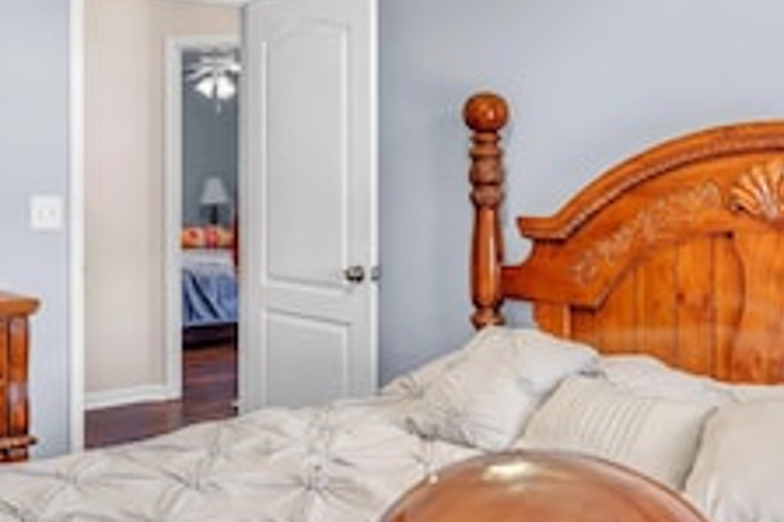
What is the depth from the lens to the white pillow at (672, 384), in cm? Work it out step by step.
Edges: (598, 360), (729, 401)
Real size parallel to the image plane ~ 32.9 cm
Size in the image = sqrt((729 - 598)**2 + (401 - 360)**2) = 137 px
Focal length ~ 1030 px
Distance = focal length * real size / size in the image = 1030 * 32.9 / 137 = 247.4 cm
